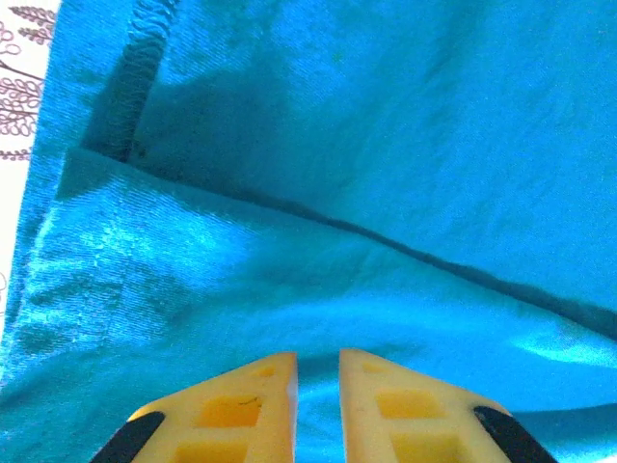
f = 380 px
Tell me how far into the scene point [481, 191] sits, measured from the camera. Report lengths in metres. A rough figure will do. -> 0.13
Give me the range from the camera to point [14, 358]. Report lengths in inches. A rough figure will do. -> 3
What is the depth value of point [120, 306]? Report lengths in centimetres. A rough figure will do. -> 9
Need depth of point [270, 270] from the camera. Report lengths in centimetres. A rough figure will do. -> 10
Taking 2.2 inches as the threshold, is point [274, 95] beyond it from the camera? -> yes
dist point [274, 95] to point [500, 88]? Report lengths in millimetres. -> 73
